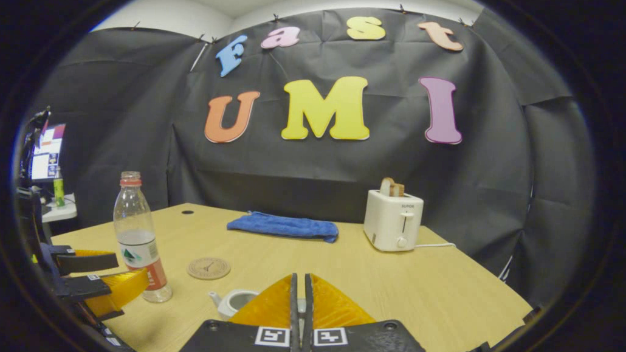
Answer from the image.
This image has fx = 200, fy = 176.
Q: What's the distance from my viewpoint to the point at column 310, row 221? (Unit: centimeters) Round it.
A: 66 cm
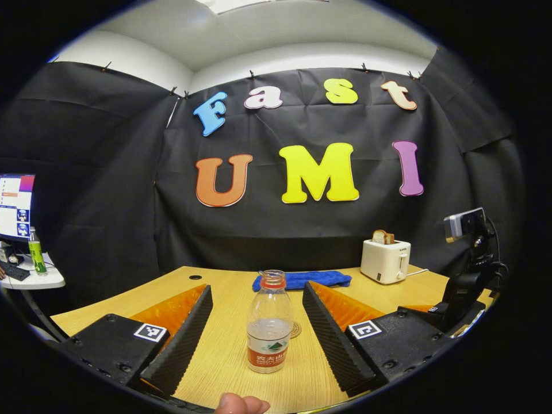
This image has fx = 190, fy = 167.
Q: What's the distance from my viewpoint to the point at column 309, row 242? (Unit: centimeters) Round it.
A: 78 cm
